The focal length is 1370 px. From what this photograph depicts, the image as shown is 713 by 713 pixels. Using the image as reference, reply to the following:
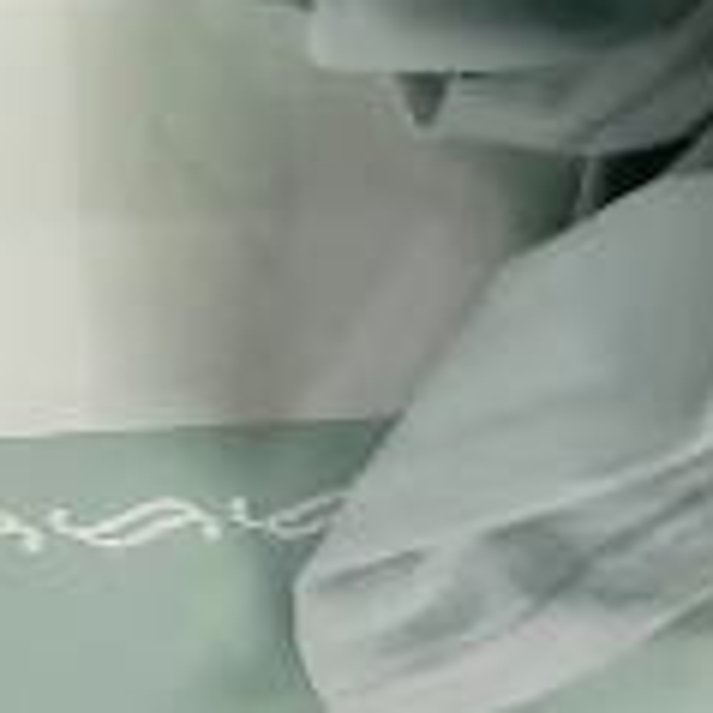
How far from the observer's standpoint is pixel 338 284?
0.902 ft

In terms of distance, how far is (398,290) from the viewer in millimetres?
277

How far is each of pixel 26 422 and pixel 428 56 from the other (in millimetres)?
104

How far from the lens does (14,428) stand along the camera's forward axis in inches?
10.62

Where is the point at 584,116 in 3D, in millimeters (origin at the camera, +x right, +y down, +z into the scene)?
(42, -44, 268)

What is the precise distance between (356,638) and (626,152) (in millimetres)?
112

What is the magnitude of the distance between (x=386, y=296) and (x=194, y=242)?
1.55 inches

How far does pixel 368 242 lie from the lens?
274 mm

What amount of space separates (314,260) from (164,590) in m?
0.075

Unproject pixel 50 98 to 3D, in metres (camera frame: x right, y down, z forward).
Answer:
(-0.057, -0.047, 0.259)

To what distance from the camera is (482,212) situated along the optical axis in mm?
277

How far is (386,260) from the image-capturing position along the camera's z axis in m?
0.275

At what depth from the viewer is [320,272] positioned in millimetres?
274

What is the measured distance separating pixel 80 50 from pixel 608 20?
9.8 cm

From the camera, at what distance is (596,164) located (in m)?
0.277

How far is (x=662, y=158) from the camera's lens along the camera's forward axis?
0.917 feet

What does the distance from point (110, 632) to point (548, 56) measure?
0.469ft

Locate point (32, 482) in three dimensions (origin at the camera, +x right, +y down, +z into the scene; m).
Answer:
(-0.065, 0.025, 0.273)
